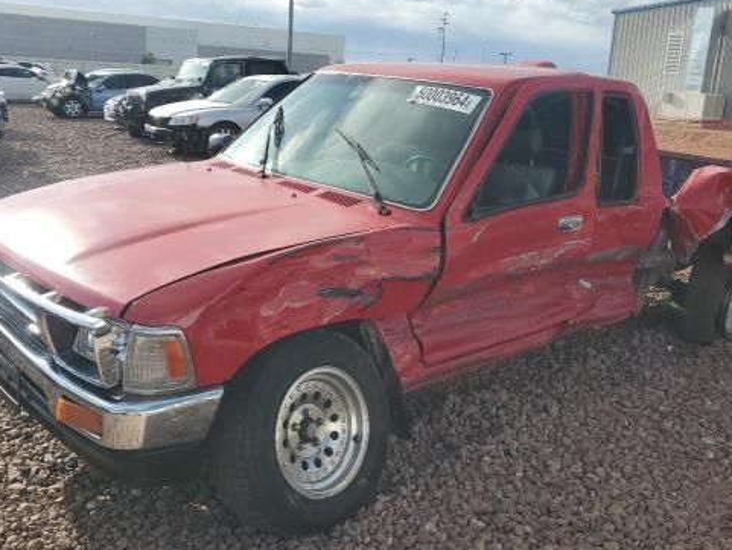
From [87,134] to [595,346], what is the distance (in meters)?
15.0

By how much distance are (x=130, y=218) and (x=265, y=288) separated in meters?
0.88

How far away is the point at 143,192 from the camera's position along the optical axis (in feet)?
12.1

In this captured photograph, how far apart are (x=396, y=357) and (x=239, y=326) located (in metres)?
0.88

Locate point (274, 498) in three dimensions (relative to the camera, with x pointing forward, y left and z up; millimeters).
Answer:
(2856, 349, -856)

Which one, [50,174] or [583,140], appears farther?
[50,174]

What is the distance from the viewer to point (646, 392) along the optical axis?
4661mm

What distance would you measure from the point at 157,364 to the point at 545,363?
3.04m

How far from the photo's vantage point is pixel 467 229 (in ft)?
11.2

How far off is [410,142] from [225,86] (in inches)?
518

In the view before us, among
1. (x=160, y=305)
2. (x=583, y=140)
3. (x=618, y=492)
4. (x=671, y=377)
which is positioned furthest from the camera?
(x=671, y=377)

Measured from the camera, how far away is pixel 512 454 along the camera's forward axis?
379 centimetres

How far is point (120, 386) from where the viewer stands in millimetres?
2617

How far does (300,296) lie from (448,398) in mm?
1757

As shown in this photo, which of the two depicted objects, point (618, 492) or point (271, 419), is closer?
point (271, 419)

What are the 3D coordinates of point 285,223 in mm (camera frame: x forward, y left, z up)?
(3157, 337, 216)

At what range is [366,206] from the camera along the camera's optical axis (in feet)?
11.2

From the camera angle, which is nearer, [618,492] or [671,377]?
[618,492]

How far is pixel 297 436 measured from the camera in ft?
9.95

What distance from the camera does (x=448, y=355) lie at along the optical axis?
3.55m

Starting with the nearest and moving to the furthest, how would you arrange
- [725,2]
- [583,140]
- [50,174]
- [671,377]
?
[583,140] → [671,377] → [50,174] → [725,2]

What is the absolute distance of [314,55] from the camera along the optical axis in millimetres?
72430

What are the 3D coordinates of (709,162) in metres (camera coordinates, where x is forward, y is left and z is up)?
(6.28, -2.90, 0.95)
